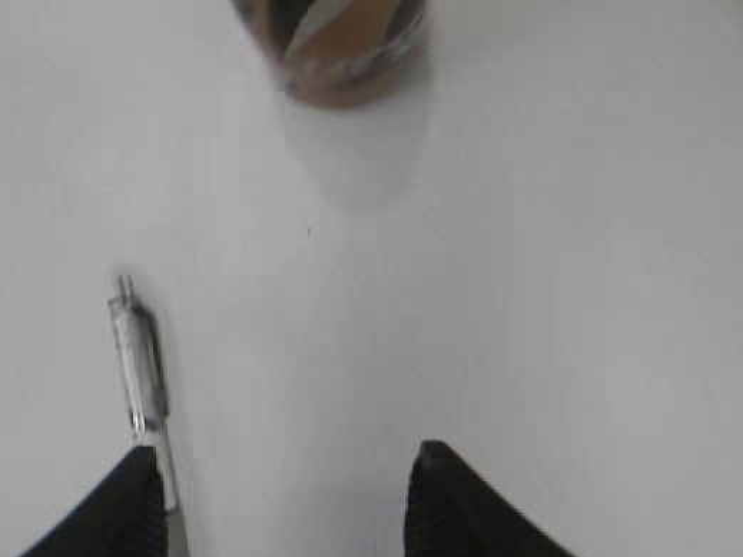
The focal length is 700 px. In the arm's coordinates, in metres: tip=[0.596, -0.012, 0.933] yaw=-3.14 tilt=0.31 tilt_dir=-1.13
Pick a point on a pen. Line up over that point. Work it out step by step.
Pen: at (149, 431)
Where the gripper would land: (326, 328)
Error right in the picture ≈ -0.069 m
Error up in the picture ≈ -0.042 m
Picture right, in the arm's axes = (cos(yaw), sin(yaw)) = (cos(-3.14), sin(-3.14)) = (-1.000, -0.002)
Picture up, in the arm's axes = (-sin(yaw), cos(yaw)) = (0.002, -1.000)
Move = error right × picture right + error up × picture up = -0.069 × (-1.000, -0.002) + (-0.042) × (0.002, -1.000) = (0.069, 0.042) m
Goal = tip + move = (0.596, -0.012) + (0.069, 0.042) = (0.665, 0.030) m
Length of the move = √(0.069² + 0.042²) = 0.081 m
Lined up already (within 0.02 m)? 0.081 ≥ 0.02, so no
